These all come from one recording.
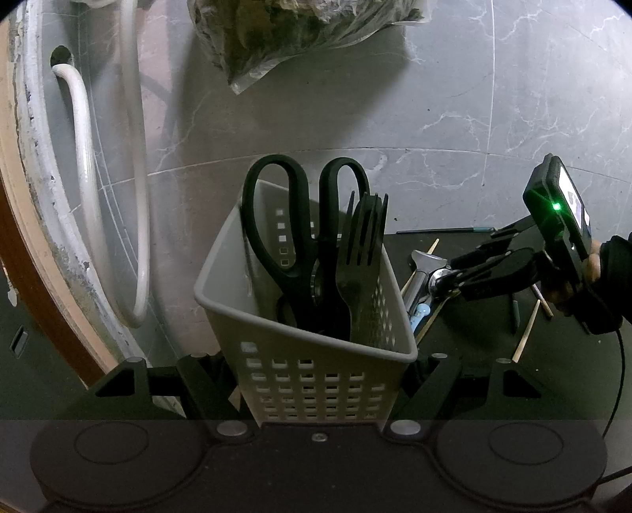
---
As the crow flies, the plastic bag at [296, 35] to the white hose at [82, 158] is 22 cm.
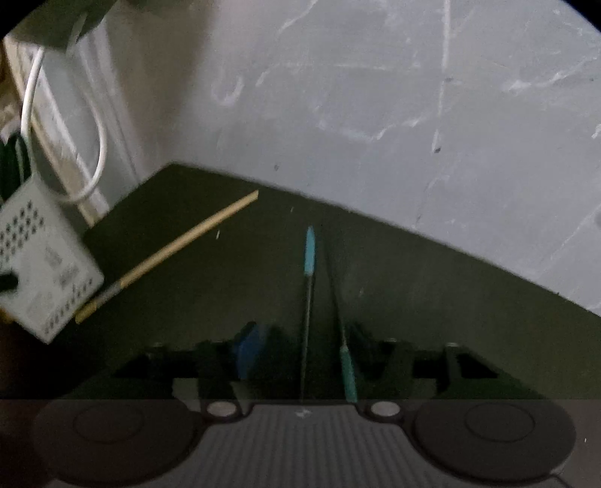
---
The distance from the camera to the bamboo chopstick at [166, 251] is 26 cm.
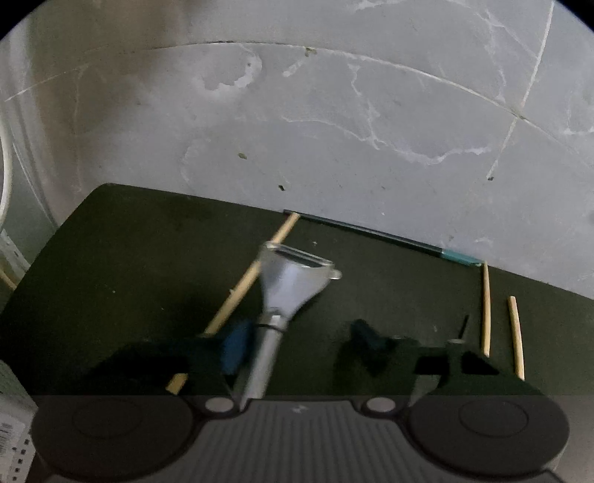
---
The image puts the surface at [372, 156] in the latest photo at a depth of 18 cm.
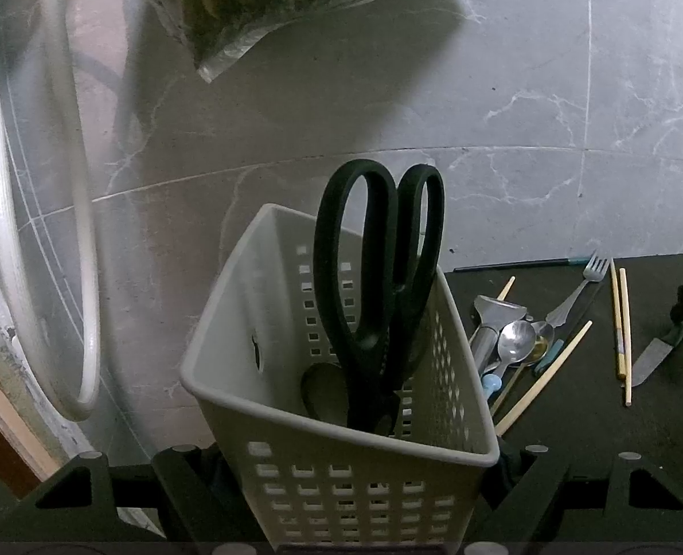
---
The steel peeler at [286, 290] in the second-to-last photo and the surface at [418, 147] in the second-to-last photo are 13 cm apart.
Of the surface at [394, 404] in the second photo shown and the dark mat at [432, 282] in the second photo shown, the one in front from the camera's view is the surface at [394, 404] in the second photo shown.
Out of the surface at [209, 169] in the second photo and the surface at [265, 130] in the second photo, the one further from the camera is the surface at [209, 169] in the second photo.
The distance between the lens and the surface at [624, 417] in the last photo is 26 cm.
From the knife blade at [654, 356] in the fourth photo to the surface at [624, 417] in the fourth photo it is 9 cm.
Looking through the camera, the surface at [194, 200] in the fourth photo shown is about 40 cm away.
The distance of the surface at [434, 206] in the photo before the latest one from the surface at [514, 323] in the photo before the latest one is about 12 cm.
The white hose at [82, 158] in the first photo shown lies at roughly 19 cm from the camera.
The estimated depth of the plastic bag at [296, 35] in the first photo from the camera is 19 cm.
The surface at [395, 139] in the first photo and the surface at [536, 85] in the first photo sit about 29 cm from each other.
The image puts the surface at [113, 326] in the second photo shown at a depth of 21 cm.
